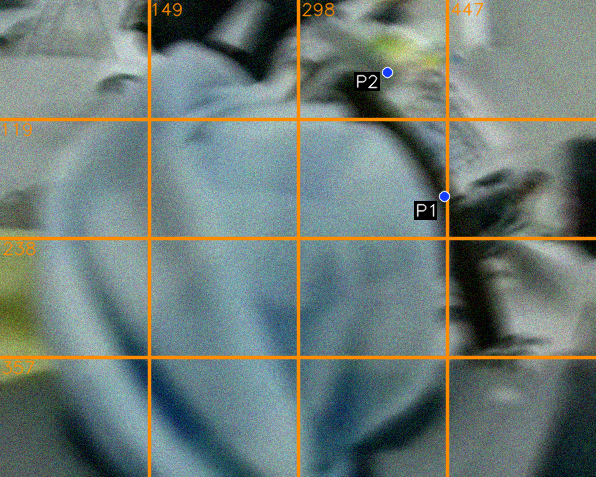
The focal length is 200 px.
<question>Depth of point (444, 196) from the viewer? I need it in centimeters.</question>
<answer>30.8 centimeters</answer>
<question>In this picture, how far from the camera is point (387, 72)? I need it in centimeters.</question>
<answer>48.7 centimeters</answer>
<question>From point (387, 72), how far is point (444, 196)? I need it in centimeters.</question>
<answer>44.4 centimeters</answer>
